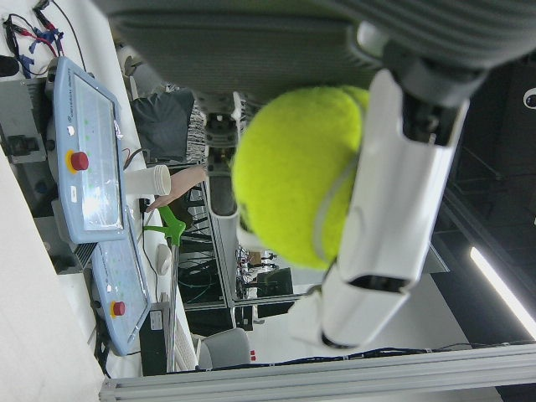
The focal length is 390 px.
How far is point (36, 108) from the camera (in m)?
0.576
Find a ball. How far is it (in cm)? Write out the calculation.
Location: (292, 176)
Opposite edges: (275, 252), (311, 88)
Apparent size = sqrt((311 - 275)^2 + (252 - 88)^2) = 168 px
Actual size: about 4.7 cm
Depth = focal length * actual size / apparent size = 390 * 4.7 / 168 = 10.9 cm
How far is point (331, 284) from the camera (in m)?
0.099
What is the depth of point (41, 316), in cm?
50.9
